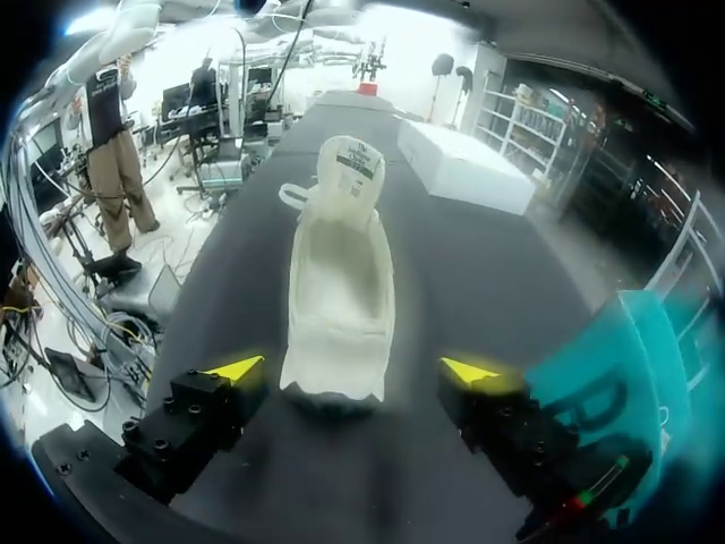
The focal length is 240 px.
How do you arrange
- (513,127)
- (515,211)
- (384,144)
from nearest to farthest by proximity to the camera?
(515,211)
(384,144)
(513,127)

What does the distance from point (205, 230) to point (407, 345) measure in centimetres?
169.3

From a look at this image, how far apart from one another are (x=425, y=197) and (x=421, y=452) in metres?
0.45

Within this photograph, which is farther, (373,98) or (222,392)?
(373,98)

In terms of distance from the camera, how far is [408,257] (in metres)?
0.33

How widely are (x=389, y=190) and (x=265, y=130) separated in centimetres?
219.5

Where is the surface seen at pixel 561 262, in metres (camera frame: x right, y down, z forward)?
(0.471, -0.029, 0.396)

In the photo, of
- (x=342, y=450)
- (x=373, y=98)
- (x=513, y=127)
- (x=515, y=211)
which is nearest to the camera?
(x=342, y=450)

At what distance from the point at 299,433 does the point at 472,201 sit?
0.55 metres

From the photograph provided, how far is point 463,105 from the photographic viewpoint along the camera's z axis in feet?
11.86

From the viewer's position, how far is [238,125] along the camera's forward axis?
1.61 metres

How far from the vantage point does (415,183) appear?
1.684 feet

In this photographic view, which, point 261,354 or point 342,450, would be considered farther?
point 261,354

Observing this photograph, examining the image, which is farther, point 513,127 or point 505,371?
point 513,127

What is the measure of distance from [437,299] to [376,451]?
189 millimetres

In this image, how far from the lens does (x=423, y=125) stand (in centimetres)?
61.9

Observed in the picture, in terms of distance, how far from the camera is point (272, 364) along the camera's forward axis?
0.20 meters

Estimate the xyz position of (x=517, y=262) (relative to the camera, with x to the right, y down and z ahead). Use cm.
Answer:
(29.3, -2.3, 36.2)

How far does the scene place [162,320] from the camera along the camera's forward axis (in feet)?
2.50

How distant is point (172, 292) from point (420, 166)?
1.08 meters

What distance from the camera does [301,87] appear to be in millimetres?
3103

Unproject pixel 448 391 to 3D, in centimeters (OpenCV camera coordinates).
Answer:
(4.0, 5.1, 9.0)

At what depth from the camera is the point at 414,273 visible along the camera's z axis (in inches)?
12.15
